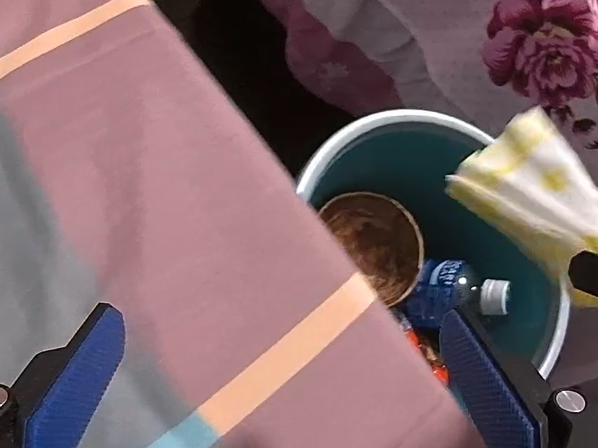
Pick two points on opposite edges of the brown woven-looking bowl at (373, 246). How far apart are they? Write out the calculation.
Actual size ≈ 9.8 cm
Opposite edges: (348, 193), (415, 283)
Apparent size = √((415 − 348)² + (283 − 193)²) = 112 px
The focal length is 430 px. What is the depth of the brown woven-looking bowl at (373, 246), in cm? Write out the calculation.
Depth = focal length × actual size / apparent size = 430 × 9.8 / 112 = 37.6 cm
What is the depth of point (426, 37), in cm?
42.1
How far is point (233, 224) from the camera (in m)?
0.192
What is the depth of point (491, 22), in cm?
34.6
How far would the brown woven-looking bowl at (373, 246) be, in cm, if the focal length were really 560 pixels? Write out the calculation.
Depth = focal length × actual size / apparent size = 560 × 9.8 / 112 = 49.0 cm
